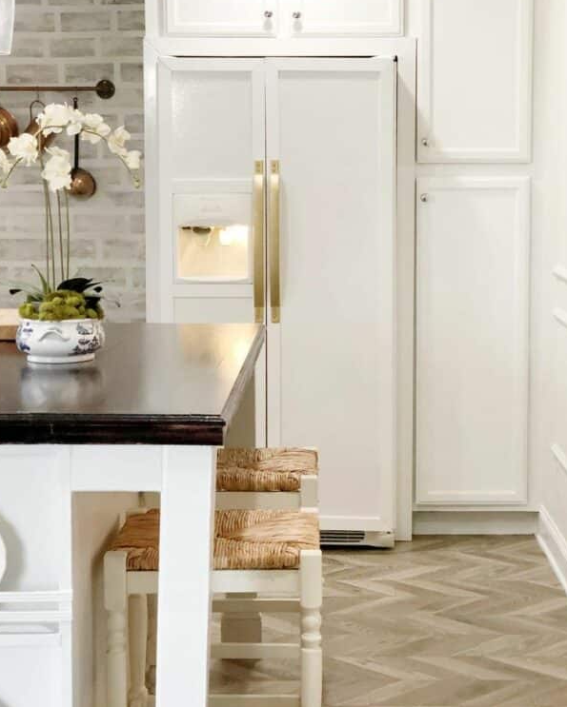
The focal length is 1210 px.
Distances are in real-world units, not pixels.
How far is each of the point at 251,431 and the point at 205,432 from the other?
148 cm

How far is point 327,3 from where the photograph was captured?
4.51 m

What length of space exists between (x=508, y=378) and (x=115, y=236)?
183 centimetres

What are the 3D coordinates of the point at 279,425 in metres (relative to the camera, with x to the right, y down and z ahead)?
(-0.01, 0.27, 4.59)

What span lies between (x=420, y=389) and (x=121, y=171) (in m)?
1.65

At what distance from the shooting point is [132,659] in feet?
9.47

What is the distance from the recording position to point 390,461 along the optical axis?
4.59 meters

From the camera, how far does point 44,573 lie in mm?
2213

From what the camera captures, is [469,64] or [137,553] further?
[469,64]

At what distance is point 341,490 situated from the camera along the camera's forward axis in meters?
4.61

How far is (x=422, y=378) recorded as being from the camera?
4.69 meters

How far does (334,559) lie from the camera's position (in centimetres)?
453

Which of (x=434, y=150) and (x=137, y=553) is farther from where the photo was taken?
(x=434, y=150)

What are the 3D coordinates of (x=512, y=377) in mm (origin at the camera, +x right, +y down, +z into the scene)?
(886, 92, 4676)

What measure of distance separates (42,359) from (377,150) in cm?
211

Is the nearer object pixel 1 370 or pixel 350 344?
pixel 1 370

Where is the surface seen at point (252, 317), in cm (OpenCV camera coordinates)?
(-12, -14, 455)

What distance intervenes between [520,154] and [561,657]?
77.1 inches

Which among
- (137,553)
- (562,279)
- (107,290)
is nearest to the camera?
(137,553)

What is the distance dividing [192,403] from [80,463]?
23 centimetres

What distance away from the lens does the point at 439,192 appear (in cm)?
462

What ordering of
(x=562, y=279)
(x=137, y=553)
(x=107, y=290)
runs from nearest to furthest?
(x=137, y=553), (x=562, y=279), (x=107, y=290)

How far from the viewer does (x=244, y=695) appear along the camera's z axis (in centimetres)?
304
